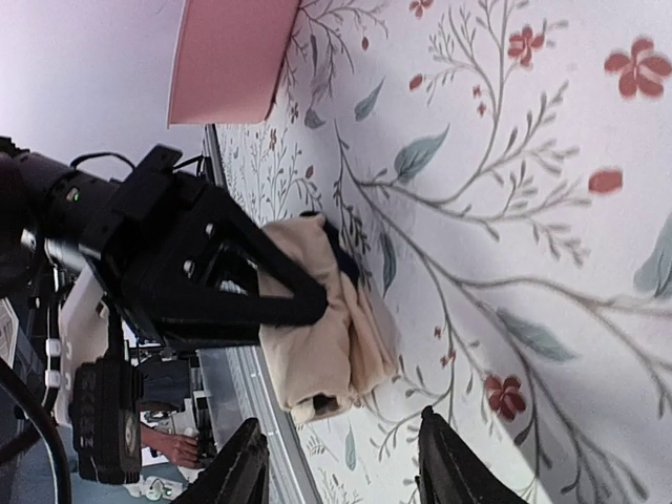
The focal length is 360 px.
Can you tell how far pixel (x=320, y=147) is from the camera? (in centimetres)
20.0 cm.
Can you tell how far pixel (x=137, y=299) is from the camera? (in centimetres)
12.8 cm.
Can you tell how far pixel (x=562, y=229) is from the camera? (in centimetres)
7.9 cm.
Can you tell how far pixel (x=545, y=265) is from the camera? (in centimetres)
8.4 cm.
